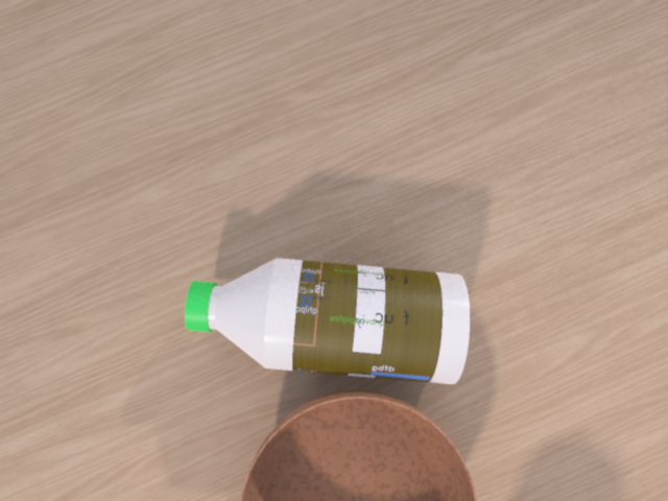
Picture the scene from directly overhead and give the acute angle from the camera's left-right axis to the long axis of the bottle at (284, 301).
around 5°
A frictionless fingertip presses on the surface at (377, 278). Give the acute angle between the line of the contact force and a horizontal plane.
around 36°
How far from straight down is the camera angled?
around 3°
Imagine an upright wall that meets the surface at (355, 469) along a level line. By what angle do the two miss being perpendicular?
around 0°
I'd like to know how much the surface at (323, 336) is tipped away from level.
around 14°
